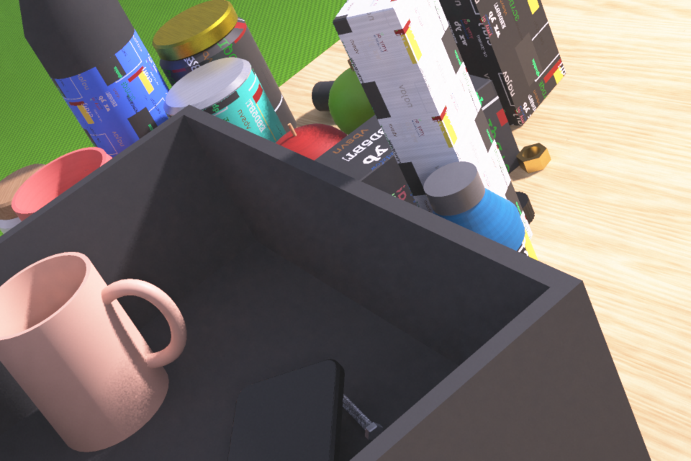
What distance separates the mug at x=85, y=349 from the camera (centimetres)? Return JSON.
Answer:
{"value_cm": 67.0}
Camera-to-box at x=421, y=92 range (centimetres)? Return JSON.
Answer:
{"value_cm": 59.8}
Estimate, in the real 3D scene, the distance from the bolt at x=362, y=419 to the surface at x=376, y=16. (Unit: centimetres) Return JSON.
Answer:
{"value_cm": 22.1}
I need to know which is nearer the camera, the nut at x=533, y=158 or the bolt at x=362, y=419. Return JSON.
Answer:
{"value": "bolt"}
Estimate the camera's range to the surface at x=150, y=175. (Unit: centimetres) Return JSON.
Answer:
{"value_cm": 77.1}
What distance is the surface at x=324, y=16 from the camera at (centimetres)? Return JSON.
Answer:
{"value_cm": 327.1}
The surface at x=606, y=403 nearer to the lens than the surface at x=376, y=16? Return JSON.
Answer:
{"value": true}
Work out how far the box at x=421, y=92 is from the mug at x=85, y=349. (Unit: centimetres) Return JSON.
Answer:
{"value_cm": 25.9}
